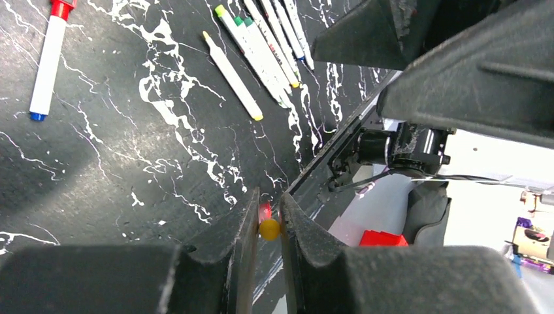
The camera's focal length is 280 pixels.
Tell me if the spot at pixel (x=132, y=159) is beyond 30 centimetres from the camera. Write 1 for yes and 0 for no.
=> 0
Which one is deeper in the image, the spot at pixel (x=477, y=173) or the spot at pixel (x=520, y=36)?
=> the spot at pixel (x=477, y=173)
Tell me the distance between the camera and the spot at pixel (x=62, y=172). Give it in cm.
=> 20.8 centimetres
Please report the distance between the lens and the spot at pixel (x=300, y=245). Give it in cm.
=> 7.5 centimetres
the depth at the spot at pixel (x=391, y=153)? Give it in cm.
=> 46.5 centimetres
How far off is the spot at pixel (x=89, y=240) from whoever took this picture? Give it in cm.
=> 22.6 centimetres
